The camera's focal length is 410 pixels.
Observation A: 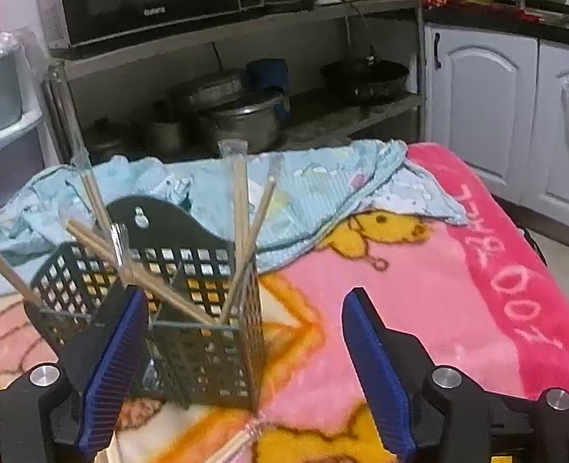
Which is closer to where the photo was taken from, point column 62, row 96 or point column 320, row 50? point column 62, row 96
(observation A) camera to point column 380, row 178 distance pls 576 mm
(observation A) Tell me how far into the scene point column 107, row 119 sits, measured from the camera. 1038 mm
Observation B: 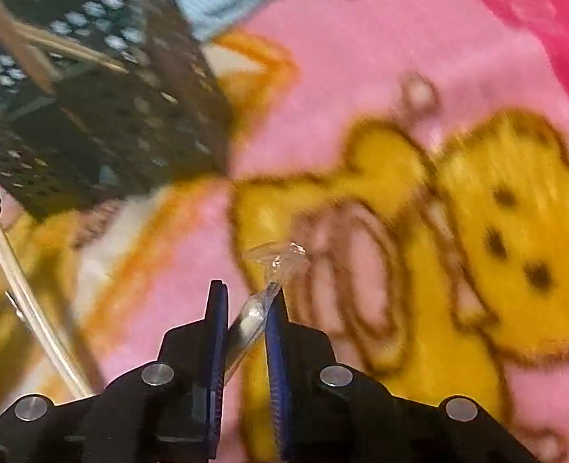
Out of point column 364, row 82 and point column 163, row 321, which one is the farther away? point column 364, row 82
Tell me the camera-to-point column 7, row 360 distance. 228 mm
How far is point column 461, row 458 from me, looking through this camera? 60 mm
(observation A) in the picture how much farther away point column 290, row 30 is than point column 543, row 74 348 mm
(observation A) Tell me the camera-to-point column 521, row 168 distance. 1216 mm
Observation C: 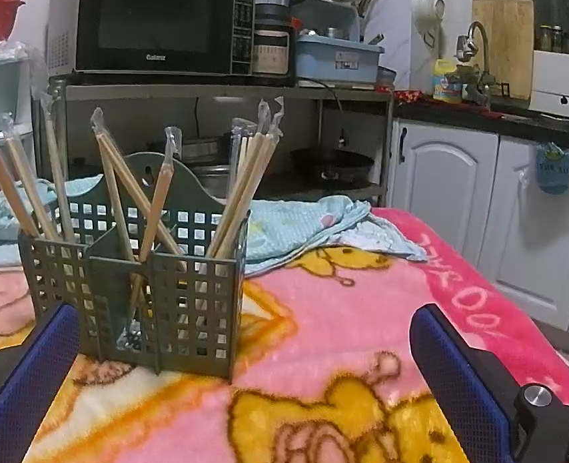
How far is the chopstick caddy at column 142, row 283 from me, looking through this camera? 281 mm
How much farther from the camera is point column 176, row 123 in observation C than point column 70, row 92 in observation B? 1090 mm
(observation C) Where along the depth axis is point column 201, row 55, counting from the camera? 880 mm
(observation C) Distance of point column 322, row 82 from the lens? 1271 mm
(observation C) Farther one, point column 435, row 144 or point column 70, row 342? point column 435, row 144
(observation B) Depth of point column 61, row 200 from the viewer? 272 mm
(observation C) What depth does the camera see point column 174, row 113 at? 1267 mm
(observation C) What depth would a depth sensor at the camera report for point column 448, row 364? 90 mm
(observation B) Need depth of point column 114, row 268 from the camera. 240 mm
